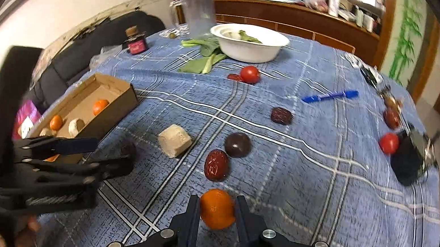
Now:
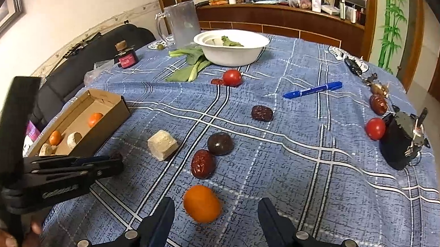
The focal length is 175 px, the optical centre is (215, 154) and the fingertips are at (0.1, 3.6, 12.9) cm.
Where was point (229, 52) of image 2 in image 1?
[247, 47]
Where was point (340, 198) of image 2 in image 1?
[354, 211]
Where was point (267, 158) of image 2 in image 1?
[285, 165]
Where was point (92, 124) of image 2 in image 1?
[97, 111]
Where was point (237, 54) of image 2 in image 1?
[255, 51]
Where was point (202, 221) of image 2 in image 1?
[216, 227]
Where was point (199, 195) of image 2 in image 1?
[215, 199]
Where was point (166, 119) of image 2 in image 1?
[178, 112]
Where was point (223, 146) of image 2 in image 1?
[241, 148]
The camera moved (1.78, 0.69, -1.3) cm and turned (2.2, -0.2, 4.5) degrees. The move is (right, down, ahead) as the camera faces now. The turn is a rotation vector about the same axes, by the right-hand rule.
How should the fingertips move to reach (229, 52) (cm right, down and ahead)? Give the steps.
Same point in image 1: (247, 47)
Lens distortion: too large to triangulate
Estimated depth ≈ 27.2 cm
Right of the camera ≈ 2.4 cm
Down from the camera ≈ -18.2 cm
From the fingertips = (right, down, depth) - fingertips = (2.4, -18.2, 27.2) - (0.1, 3.6, 12.9) = (2.3, -21.8, 14.3) cm
Between the fingers? no
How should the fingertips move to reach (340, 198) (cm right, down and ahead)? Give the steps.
Same point in image 1: (354, 211)
Lens distortion: too large to triangulate
Estimated depth ≈ 13.3 cm
Right of the camera ≈ 12.1 cm
Down from the camera ≈ 4.2 cm
From the fingertips = (right, down, depth) - fingertips = (12.1, 4.2, 13.3) - (0.1, 3.6, 12.9) = (12.0, 0.6, 0.4) cm
Between the fingers? no
